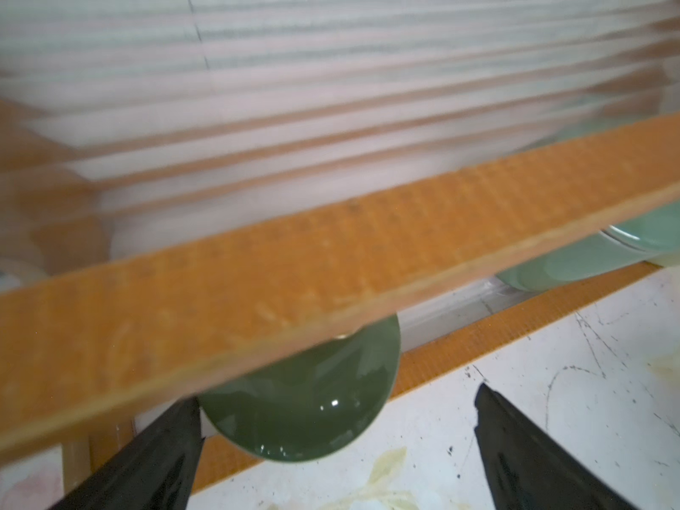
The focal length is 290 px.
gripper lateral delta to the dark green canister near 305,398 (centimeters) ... 1.1 left
